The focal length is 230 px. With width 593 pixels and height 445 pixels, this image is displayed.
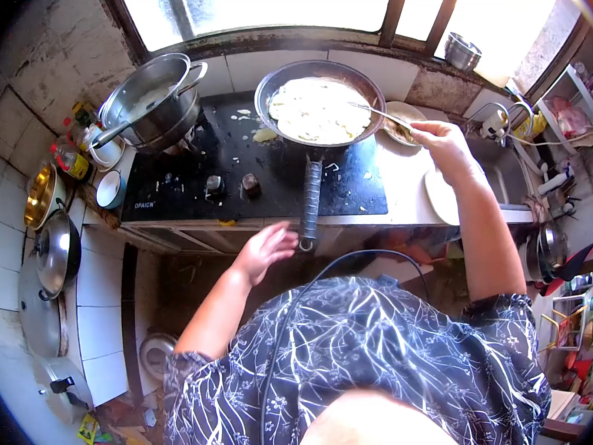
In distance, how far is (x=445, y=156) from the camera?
0.248 meters

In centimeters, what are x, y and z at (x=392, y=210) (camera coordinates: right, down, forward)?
(28.1, -3.3, 62.4)

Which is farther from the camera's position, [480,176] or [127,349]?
[127,349]

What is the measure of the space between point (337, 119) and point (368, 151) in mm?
137

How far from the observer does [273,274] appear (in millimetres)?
1073

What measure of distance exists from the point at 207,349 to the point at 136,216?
17.41 inches

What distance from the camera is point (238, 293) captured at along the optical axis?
0.375 metres

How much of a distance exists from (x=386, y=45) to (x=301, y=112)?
0.428 m

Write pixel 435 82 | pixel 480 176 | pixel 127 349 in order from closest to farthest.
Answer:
pixel 480 176 → pixel 435 82 → pixel 127 349

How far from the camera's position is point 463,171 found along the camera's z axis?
0.228 m

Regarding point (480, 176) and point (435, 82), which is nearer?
point (480, 176)

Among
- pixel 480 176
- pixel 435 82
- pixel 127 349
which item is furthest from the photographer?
pixel 127 349

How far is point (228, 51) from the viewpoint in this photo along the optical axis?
563mm

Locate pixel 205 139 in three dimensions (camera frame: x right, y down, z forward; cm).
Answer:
(-26.0, -23.4, 57.9)

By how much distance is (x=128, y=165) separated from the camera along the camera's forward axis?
578 millimetres

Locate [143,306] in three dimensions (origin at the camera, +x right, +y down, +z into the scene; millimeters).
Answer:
(-862, 470, 1006)

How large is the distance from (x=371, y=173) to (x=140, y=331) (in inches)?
53.23

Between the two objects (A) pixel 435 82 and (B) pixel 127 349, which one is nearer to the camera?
(A) pixel 435 82

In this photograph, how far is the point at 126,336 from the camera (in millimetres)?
871

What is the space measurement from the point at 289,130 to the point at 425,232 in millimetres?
656

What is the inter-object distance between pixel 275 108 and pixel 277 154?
121mm

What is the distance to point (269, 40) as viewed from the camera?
539mm

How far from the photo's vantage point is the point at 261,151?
1.854ft
